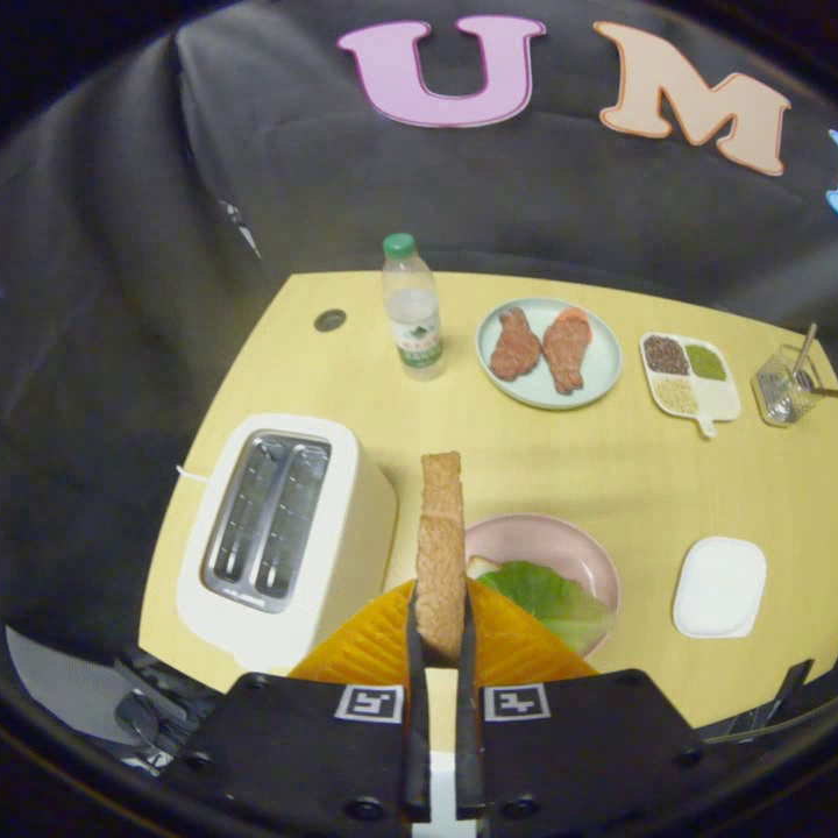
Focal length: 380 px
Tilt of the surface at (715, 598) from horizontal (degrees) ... 3
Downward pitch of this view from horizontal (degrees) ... 59
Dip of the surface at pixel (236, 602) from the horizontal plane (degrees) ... 15
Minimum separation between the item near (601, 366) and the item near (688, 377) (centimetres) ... 4
